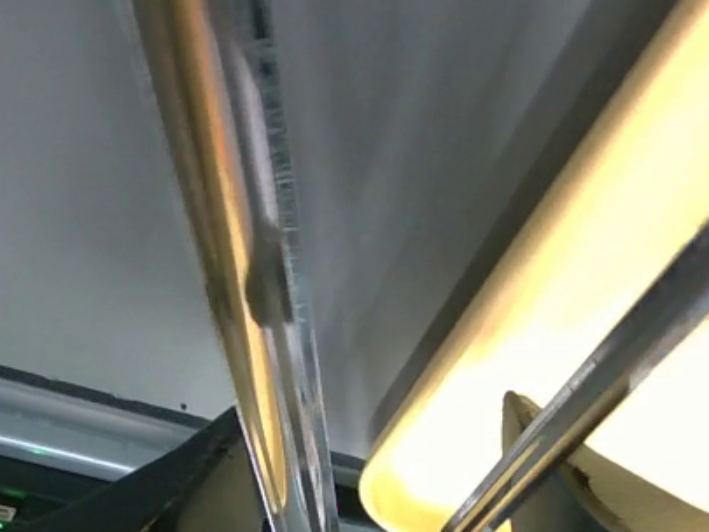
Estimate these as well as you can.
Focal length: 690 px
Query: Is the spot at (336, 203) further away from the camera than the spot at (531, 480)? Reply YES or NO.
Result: YES.
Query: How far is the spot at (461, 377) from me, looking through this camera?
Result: ~15.9 centimetres.
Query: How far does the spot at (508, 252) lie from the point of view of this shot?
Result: ~13.2 centimetres.
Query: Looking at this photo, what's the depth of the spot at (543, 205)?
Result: ~12.3 centimetres.
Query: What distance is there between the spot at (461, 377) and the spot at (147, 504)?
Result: ~9.0 centimetres.
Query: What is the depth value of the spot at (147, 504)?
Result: ~8.6 centimetres.
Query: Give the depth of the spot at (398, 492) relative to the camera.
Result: ~19.0 centimetres.
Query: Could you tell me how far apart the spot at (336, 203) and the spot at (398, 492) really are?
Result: ~9.7 centimetres.
